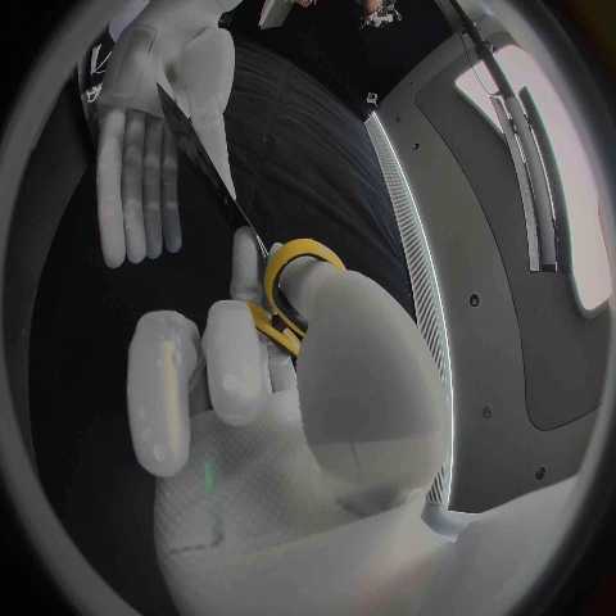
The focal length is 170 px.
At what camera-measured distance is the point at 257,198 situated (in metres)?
0.600

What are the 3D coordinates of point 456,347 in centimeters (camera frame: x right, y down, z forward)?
(110.0, 23.1, 93.9)

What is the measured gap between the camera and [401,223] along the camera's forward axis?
1.373m

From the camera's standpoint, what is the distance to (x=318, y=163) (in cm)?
88.8

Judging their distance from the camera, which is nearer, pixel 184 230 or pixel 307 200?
pixel 184 230

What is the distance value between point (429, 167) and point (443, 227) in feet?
1.700

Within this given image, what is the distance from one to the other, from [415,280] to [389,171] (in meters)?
0.998

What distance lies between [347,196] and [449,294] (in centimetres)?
94.9

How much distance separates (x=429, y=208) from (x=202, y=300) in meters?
1.675

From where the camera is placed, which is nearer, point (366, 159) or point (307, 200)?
point (307, 200)

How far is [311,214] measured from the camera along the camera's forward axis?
0.754m

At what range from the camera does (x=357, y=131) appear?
1482mm

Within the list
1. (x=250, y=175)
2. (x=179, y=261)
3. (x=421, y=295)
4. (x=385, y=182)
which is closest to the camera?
(x=179, y=261)

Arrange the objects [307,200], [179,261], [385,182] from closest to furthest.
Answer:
[179,261] → [307,200] → [385,182]

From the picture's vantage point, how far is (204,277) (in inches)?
17.24

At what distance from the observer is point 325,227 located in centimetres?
79.5

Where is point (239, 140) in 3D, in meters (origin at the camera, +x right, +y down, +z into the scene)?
(-0.281, -0.591, 0.601)

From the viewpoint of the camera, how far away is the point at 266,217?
2.000 ft

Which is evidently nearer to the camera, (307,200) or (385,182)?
(307,200)

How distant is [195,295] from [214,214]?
0.226 m

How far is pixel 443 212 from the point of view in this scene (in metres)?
1.053

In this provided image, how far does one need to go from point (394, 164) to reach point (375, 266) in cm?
119.2

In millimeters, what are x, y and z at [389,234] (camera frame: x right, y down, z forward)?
(693, -466, 1235)
